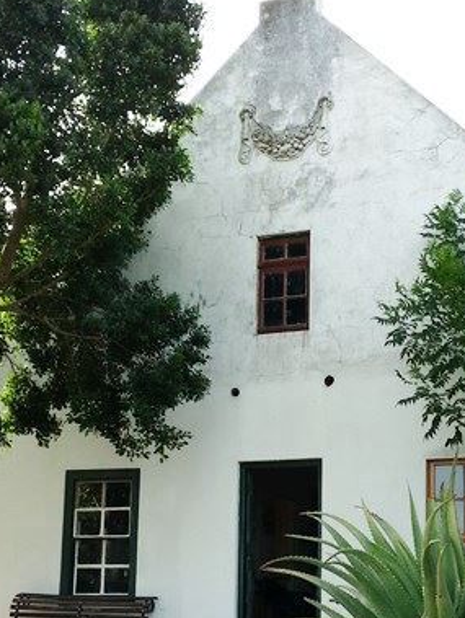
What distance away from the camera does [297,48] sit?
12.9 meters

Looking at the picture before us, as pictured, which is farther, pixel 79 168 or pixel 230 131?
pixel 230 131

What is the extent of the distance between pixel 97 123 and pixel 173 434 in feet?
11.0

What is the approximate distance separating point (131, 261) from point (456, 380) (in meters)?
4.46

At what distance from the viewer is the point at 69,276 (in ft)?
38.1

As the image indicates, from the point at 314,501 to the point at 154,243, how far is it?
393 cm

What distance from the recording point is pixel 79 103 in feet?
37.8

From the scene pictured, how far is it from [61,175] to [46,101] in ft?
2.37

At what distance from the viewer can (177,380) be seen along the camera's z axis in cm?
1161

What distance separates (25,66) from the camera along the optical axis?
10.9 metres

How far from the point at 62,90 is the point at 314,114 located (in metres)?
3.01

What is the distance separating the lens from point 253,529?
39.9 ft

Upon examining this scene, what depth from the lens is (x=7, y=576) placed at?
42.3ft

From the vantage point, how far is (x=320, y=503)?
1172 centimetres

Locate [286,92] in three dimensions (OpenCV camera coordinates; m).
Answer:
(0.64, -2.49, 12.83)

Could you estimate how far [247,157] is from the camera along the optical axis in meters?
12.9

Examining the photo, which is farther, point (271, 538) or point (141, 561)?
point (271, 538)

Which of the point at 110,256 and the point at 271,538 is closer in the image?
the point at 110,256

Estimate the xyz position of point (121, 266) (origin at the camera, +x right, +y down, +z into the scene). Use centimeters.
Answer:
(-121, -45, 1210)

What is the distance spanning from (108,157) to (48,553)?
474cm

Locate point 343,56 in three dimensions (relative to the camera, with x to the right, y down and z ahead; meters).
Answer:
(1.28, -2.85, 12.58)
